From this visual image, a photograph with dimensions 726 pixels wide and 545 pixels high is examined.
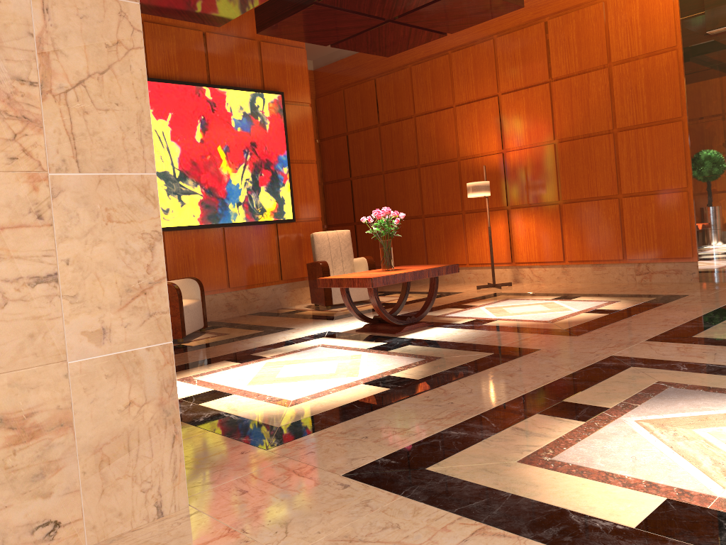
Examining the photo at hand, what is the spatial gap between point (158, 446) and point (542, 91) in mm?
7421

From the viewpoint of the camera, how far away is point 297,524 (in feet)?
6.68

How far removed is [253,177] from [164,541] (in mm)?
6326

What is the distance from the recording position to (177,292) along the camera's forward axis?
239 inches

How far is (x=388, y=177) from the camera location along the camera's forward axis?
10.5 meters

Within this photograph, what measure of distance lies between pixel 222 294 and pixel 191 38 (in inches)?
123

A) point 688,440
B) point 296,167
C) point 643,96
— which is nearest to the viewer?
point 688,440

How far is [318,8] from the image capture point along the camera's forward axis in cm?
655

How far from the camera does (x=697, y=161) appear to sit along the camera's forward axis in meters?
7.06

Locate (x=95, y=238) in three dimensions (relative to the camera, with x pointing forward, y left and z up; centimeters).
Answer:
(206, 88, 3)

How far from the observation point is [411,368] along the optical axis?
13.5 ft

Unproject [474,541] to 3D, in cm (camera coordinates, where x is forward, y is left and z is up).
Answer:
(183, -33, -85)

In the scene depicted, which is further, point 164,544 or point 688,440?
point 688,440

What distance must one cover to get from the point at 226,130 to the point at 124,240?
5880mm

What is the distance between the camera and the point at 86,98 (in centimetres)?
206

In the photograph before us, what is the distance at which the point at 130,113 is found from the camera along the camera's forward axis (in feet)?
7.10

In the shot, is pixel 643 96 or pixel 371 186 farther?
pixel 371 186

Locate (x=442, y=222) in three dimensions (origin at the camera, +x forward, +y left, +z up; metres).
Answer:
(9.74, -1.24, 0.39)

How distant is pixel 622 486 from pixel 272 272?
6479mm

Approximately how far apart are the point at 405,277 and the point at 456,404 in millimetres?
2310

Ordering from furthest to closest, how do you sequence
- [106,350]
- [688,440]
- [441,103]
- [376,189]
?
[376,189]
[441,103]
[688,440]
[106,350]

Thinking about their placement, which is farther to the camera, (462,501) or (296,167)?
(296,167)

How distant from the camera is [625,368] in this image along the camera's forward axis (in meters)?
3.63
